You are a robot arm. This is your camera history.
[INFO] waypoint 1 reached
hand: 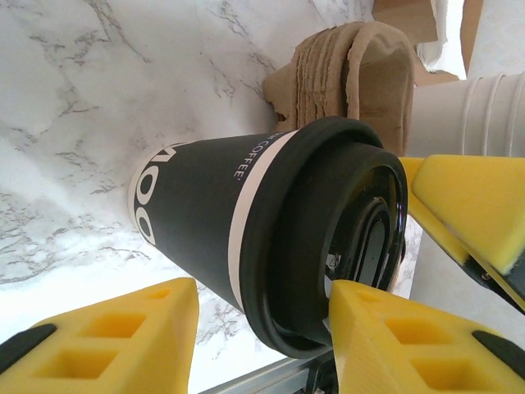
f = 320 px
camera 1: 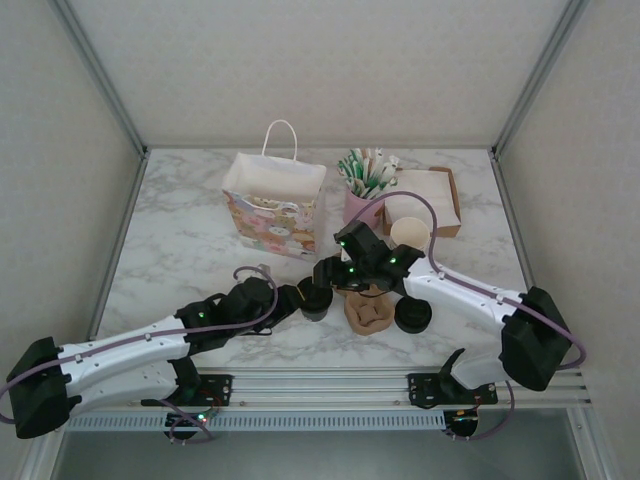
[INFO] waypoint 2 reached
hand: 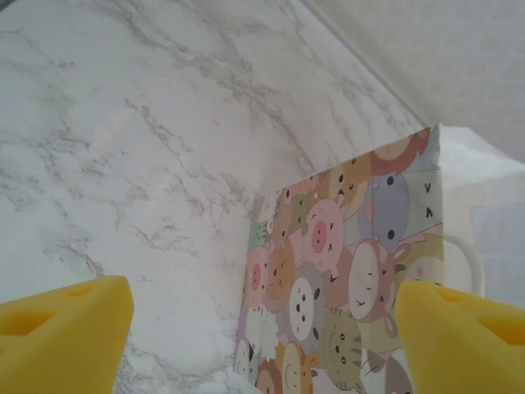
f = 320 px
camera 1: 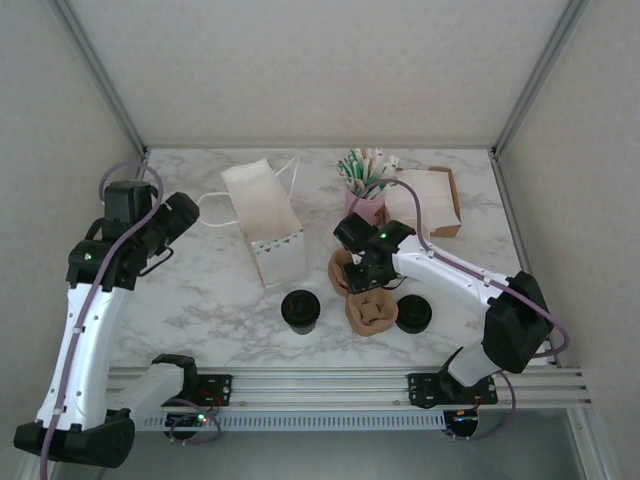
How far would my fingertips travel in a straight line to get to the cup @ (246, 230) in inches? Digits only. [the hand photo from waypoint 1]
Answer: 0.8
